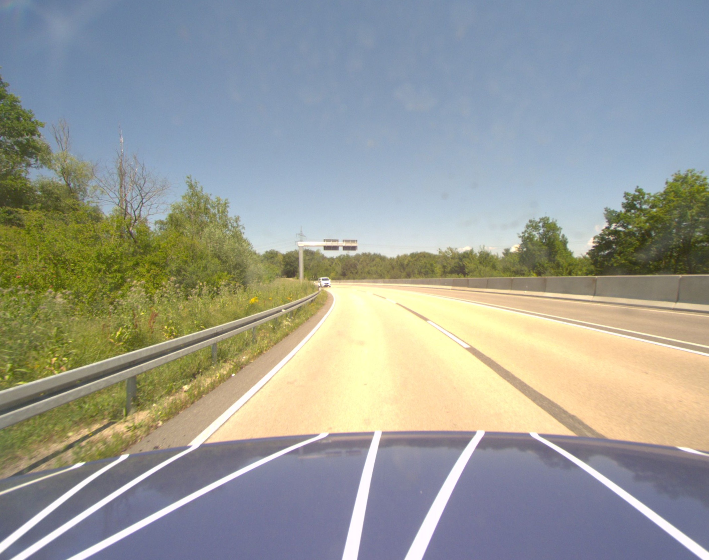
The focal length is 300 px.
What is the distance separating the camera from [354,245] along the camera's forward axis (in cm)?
5396

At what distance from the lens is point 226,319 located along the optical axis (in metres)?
10.6

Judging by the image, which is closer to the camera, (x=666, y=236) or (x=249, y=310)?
(x=249, y=310)

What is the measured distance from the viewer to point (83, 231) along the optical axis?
16.5m

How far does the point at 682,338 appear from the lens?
610 cm

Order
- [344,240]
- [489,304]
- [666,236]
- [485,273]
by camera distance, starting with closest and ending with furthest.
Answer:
1. [489,304]
2. [666,236]
3. [485,273]
4. [344,240]

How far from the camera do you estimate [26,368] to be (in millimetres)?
4693

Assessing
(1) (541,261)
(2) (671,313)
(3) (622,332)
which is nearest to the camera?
(3) (622,332)

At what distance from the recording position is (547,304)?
44.2 feet

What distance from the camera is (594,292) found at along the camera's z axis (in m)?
12.7

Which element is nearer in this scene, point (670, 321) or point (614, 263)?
point (670, 321)

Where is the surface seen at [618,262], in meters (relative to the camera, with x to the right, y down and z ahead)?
(20.17, -1.32, 21.46)

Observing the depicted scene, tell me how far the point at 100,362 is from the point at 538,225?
3628 cm

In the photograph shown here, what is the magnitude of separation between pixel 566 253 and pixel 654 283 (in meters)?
23.4

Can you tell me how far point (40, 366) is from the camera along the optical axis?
4865 mm

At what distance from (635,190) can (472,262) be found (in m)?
23.8

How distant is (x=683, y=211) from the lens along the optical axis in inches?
710

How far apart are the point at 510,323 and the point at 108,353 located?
1000 centimetres

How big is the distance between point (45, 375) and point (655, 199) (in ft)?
103

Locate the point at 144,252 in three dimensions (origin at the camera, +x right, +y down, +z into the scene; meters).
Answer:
(-12.88, -1.73, 20.01)

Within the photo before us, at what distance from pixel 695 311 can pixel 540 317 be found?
431 cm

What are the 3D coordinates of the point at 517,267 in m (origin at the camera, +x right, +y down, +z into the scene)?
(17.83, -1.34, 31.46)

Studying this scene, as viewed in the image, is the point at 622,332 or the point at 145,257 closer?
the point at 622,332
